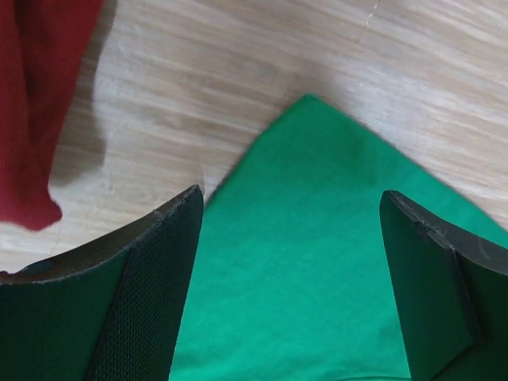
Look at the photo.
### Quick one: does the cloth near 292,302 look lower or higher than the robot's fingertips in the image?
lower

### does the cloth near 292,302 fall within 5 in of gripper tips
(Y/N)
Y

